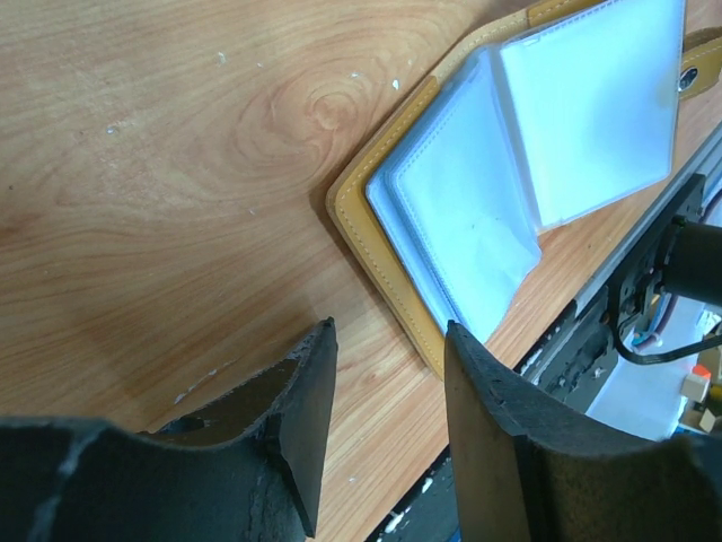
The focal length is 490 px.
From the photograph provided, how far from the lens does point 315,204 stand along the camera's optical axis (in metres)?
0.14

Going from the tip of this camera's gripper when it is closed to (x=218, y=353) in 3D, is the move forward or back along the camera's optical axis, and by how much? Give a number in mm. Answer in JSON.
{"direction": "back", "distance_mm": 20}

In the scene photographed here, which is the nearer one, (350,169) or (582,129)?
(350,169)

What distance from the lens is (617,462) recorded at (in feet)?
0.13

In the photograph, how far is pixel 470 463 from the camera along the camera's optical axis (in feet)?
0.31

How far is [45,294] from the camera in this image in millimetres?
98

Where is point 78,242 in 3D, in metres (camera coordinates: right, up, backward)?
(-0.056, 0.006, -0.099)

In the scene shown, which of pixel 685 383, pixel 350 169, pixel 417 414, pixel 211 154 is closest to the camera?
pixel 211 154

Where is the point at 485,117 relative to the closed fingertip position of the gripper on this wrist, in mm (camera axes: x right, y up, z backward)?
(33, 71, -15)

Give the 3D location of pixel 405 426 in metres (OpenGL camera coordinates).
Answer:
(0.019, -0.064, -0.200)

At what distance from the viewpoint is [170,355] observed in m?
0.12

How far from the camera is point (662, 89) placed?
17.7cm

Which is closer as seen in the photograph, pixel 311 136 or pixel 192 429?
pixel 192 429

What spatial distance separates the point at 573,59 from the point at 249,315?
13.6cm

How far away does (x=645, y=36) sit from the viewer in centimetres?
16.2

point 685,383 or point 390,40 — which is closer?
point 390,40

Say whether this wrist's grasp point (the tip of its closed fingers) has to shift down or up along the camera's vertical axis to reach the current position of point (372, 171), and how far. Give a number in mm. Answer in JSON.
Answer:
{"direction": "up", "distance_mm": 48}

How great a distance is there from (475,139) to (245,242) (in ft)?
0.28

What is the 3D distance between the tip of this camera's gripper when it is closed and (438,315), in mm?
32

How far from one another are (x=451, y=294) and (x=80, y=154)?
119 millimetres

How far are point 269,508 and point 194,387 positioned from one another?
6.5 centimetres

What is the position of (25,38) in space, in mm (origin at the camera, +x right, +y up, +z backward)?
(-56, 39, -86)

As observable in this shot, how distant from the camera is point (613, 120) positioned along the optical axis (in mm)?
180

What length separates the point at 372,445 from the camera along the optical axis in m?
0.19

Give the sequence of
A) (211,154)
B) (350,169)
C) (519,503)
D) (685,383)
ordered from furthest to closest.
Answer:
(685,383), (350,169), (211,154), (519,503)

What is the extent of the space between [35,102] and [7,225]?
0.02 metres

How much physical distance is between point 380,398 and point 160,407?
0.08m
